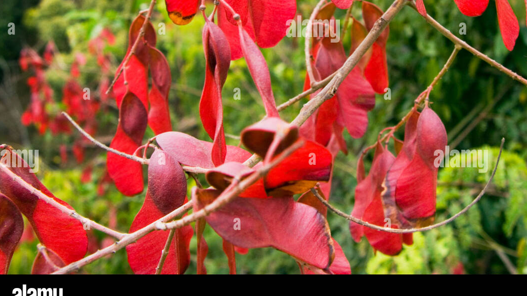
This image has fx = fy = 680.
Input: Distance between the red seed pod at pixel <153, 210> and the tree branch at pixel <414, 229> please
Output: Taking depth into account, the red seed pod at pixel <153, 210> and the tree branch at pixel <414, 229> are 10.9 centimetres apart.
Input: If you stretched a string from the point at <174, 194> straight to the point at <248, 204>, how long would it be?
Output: The real-world distance between the point at <174, 194> and the point at <248, 204> is approximately 3.7 centimetres.
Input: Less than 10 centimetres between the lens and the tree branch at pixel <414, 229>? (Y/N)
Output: N
